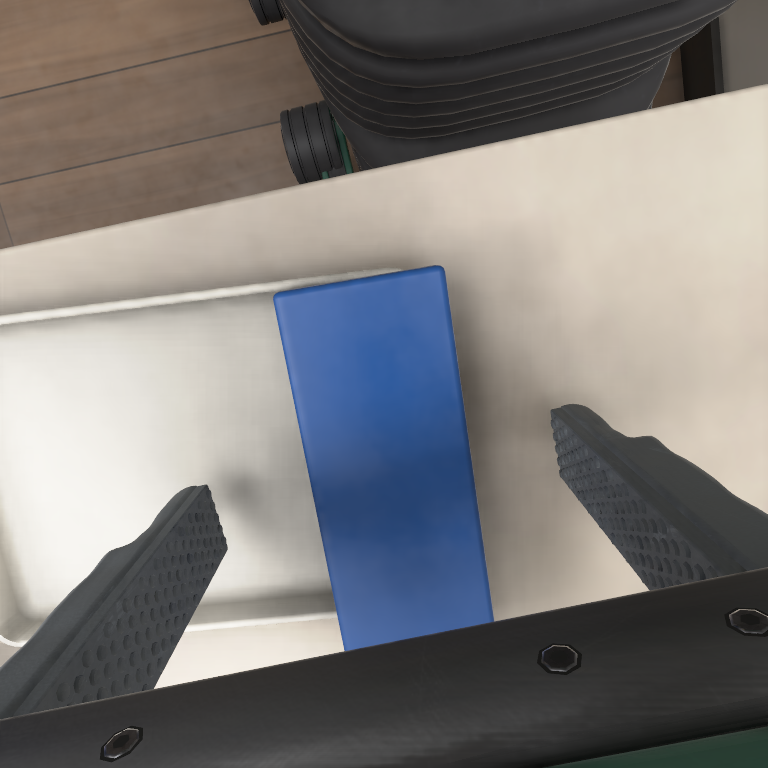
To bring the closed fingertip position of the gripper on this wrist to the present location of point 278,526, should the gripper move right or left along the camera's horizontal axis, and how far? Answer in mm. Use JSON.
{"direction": "left", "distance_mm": 40}

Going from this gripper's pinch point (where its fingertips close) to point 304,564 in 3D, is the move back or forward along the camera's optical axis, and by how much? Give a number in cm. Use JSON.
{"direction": "forward", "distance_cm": 3.4}

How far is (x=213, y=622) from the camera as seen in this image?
205 millimetres

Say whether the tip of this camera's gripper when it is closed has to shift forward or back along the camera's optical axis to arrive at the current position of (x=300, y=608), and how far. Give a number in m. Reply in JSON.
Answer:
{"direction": "forward", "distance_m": 0.024}

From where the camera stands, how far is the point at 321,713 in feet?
0.205

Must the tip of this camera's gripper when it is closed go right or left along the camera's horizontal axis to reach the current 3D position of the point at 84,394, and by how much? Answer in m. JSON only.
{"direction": "left", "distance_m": 0.108}

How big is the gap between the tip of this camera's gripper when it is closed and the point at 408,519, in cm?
1.5

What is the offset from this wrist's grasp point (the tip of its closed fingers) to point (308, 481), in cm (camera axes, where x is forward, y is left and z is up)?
(2.7, 2.8, -0.5)

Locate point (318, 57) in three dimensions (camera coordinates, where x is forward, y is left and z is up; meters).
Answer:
(0.318, 0.037, 0.183)

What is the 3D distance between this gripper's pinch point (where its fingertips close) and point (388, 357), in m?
0.043

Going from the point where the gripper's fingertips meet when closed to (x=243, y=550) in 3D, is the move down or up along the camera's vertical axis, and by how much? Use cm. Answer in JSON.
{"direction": "down", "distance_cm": 3.2}

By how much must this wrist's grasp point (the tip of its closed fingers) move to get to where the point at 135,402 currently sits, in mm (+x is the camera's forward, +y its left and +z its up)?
(23, 90, 25)

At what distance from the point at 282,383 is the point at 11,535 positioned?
0.122m

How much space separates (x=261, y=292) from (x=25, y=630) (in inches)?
6.27

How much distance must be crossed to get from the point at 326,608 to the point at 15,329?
5.83 inches

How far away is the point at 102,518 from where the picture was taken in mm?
215

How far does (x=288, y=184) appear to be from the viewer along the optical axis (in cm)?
95.6

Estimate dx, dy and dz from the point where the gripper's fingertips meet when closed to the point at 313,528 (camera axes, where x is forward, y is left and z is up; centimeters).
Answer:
(3.1, 2.7, -2.3)

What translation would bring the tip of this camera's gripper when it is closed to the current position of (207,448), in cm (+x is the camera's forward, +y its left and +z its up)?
(2.5, 6.5, 0.8)

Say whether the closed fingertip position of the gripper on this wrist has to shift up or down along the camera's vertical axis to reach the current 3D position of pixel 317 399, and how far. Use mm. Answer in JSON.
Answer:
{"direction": "up", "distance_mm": 27}
